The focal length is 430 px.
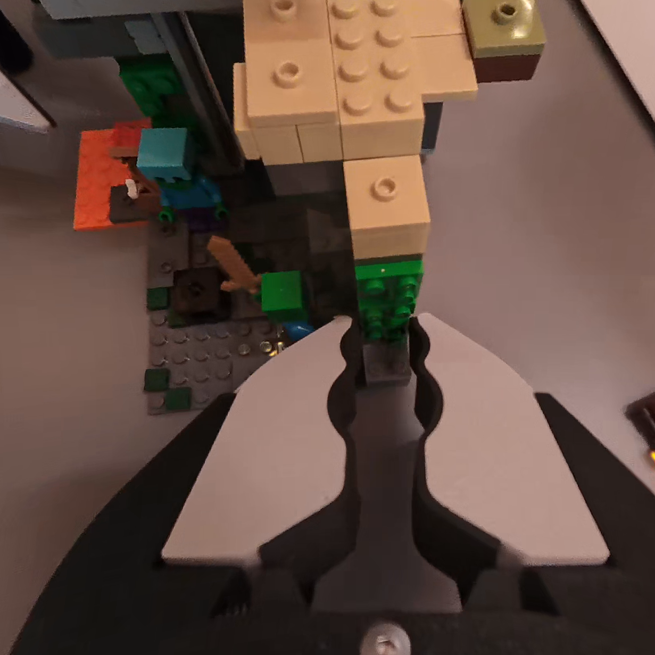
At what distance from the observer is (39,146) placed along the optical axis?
215mm

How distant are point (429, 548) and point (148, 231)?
0.548 ft

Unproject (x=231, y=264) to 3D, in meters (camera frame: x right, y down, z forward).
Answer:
(-0.027, -0.018, 0.135)

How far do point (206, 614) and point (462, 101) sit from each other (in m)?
0.217

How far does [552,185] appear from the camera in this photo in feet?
0.592

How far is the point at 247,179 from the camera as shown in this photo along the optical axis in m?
0.192

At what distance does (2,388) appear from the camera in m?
0.180

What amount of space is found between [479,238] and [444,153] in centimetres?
4.5

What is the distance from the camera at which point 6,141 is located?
21.7 centimetres

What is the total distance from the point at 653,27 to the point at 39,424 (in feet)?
1.058

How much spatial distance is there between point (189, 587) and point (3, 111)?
0.164 metres

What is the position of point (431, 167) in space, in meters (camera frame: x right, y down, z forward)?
(0.048, -0.071, 0.190)

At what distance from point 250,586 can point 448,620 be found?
0.030m

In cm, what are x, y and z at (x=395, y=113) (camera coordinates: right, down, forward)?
(1.4, -4.0, 8.1)

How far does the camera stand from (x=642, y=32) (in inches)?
7.72

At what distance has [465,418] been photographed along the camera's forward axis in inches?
3.29

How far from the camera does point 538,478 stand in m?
0.069

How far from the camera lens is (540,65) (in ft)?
0.660
